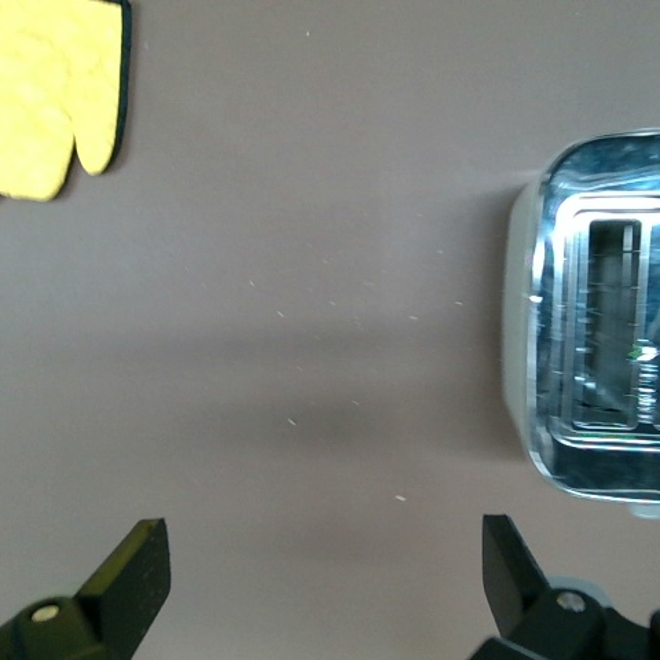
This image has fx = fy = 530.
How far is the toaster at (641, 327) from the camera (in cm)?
34.9
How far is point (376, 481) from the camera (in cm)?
57.5
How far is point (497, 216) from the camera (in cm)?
52.3
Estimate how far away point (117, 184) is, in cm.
58.5
